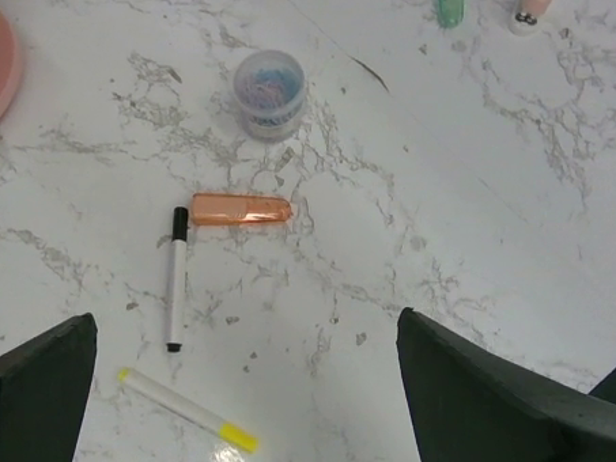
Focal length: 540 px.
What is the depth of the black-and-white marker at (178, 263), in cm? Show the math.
True size ≈ 12.2 cm
Endpoints: (173, 352), (182, 207)
Size in the image = √((182 - 173)² + (352 - 207)²) = 145 px
Distance = focal length · true size / size in the image = 540 · 12.2 / 145 = 45.4 cm
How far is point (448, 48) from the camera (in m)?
0.486
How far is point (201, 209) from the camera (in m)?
0.448
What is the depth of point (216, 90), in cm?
49.4
